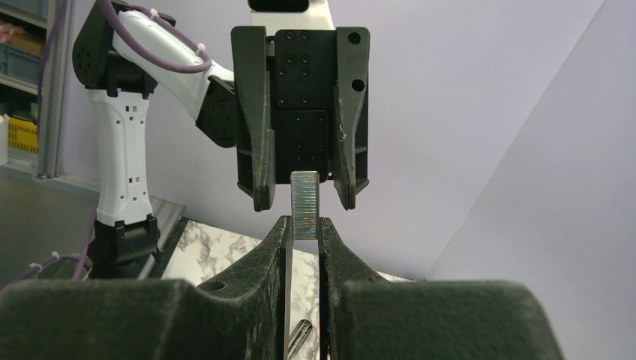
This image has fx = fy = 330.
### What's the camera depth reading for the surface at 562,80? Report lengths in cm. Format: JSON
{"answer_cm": 75.5}

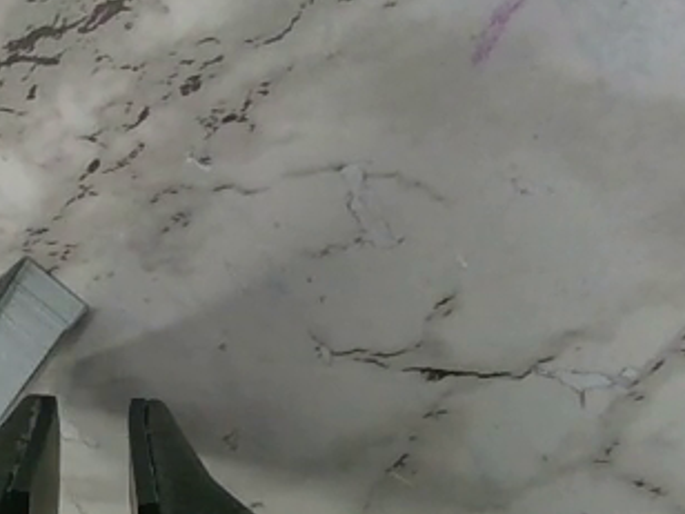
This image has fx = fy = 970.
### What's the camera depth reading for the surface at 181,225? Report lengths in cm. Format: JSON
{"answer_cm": 13.3}

